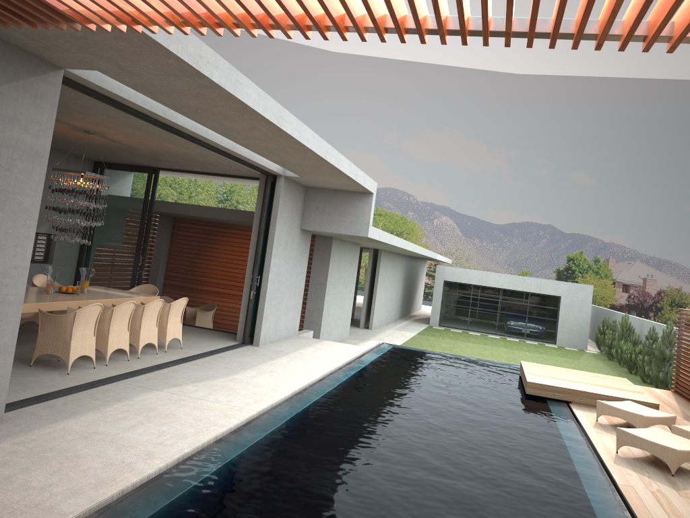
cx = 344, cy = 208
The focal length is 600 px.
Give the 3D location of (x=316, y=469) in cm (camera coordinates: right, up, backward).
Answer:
(-25, -229, -524)

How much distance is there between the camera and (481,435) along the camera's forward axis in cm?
708

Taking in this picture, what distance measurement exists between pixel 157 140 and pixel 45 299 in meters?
2.80

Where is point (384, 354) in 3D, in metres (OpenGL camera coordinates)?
(0.82, -3.01, -12.33)

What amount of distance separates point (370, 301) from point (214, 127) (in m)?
16.2

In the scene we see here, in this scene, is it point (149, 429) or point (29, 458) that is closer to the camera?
point (29, 458)

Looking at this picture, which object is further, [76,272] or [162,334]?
[76,272]

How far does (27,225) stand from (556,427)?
22.4 feet

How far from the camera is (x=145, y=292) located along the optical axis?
439 inches

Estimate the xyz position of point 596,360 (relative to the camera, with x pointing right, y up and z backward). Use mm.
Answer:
(9289, -5603, -22037)

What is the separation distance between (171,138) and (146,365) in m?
3.27

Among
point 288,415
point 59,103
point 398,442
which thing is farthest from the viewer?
point 59,103

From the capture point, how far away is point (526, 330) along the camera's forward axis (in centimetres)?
2641

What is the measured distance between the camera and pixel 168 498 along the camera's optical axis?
14.0 ft

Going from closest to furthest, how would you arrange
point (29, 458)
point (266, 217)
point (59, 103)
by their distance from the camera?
1. point (29, 458)
2. point (59, 103)
3. point (266, 217)

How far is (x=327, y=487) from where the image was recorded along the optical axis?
15.9 feet

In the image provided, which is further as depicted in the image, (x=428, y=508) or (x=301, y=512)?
(x=428, y=508)

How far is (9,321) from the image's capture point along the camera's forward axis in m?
5.29

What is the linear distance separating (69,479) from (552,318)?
2470 cm

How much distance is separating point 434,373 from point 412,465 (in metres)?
5.32

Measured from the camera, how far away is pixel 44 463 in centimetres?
457

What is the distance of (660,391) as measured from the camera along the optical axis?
12.2 metres

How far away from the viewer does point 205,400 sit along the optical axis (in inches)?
274
